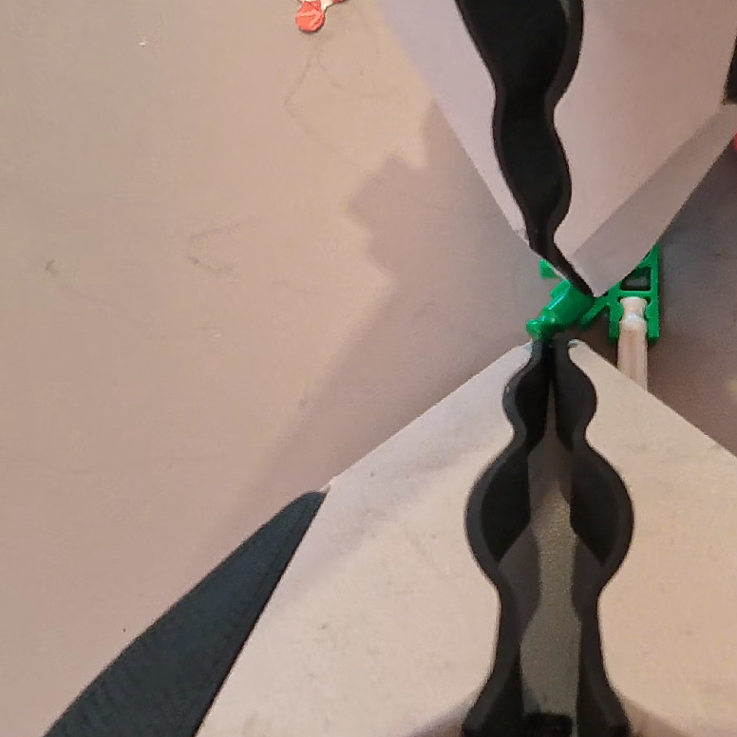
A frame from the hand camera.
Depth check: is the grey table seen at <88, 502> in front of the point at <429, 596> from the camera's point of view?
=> No.
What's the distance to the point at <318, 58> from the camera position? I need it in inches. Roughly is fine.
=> 7 inches.
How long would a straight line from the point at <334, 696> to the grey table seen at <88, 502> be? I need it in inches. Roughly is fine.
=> 4 inches.
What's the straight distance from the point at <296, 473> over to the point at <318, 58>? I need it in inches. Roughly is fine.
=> 4 inches.
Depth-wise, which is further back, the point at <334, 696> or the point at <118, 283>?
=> The point at <118, 283>.
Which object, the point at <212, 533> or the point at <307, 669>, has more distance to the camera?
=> The point at <212, 533>.
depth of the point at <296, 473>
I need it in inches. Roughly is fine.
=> 6 inches.
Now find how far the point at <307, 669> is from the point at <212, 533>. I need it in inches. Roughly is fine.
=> 3 inches.
